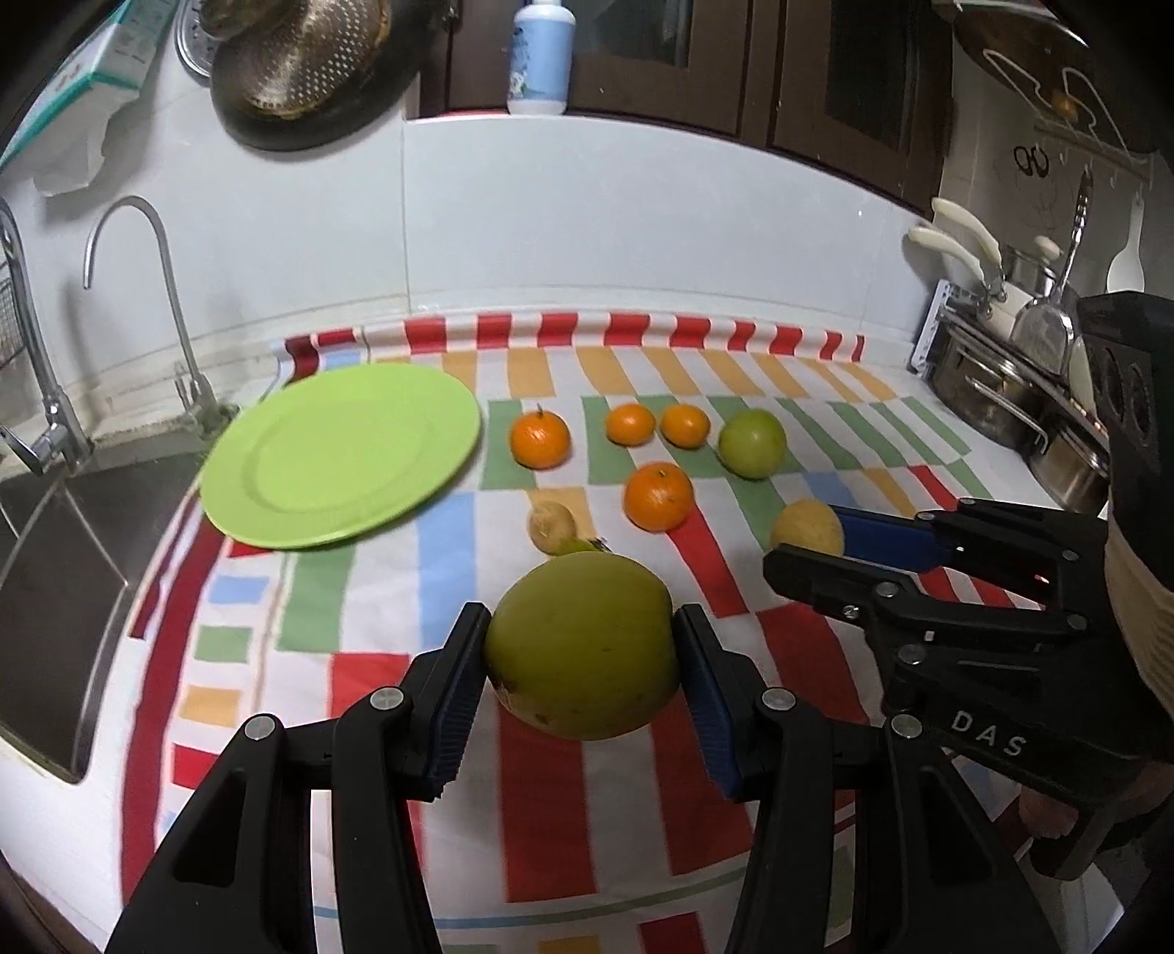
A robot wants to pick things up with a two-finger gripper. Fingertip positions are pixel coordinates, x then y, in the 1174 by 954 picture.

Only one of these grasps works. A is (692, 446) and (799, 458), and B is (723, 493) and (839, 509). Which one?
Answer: A

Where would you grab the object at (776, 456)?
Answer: [[705, 451], [789, 456]]

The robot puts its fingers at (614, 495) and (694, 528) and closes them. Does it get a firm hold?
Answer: Yes

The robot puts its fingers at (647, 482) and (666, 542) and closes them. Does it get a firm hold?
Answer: Yes

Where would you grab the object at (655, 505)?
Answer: [[613, 477], [703, 545]]

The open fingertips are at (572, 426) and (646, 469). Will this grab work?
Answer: No

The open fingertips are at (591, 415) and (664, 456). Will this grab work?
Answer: Yes

